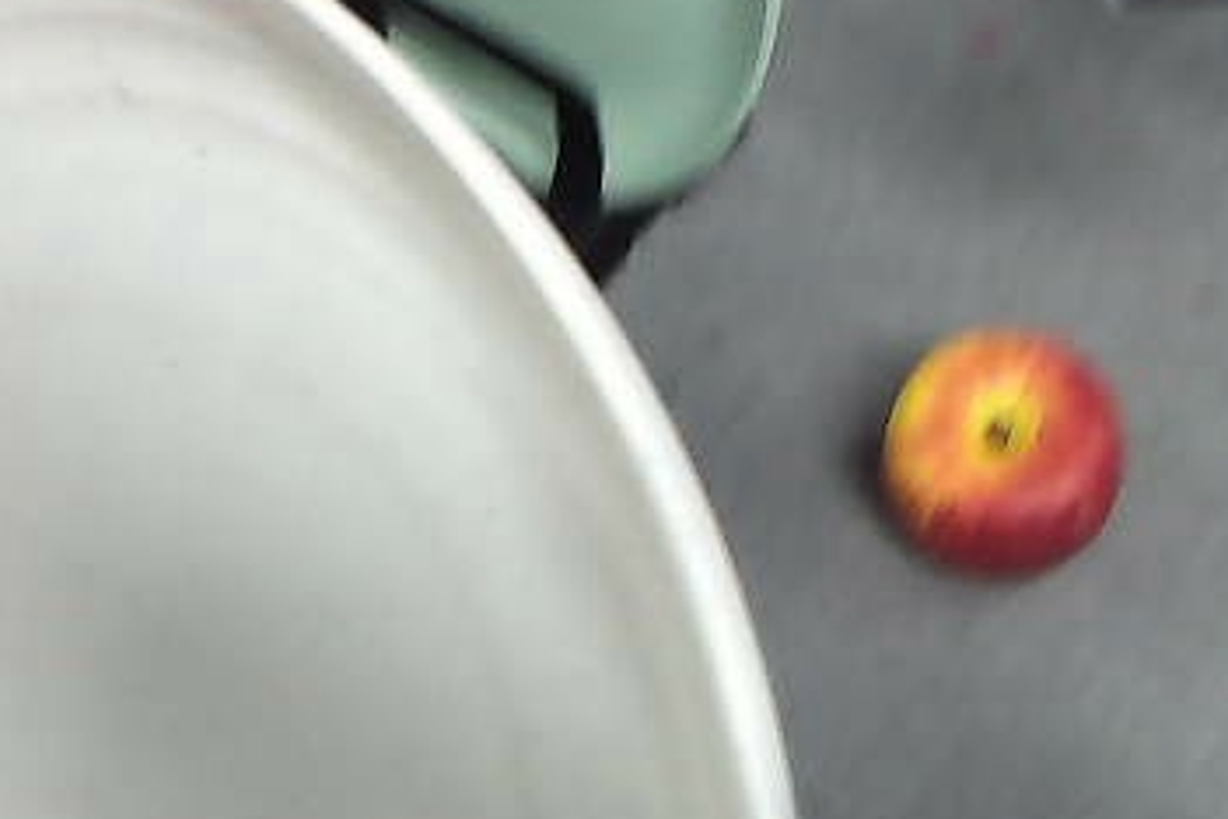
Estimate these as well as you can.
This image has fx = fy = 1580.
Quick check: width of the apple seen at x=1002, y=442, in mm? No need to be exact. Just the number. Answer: 72
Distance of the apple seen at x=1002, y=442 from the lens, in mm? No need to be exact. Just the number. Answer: 473
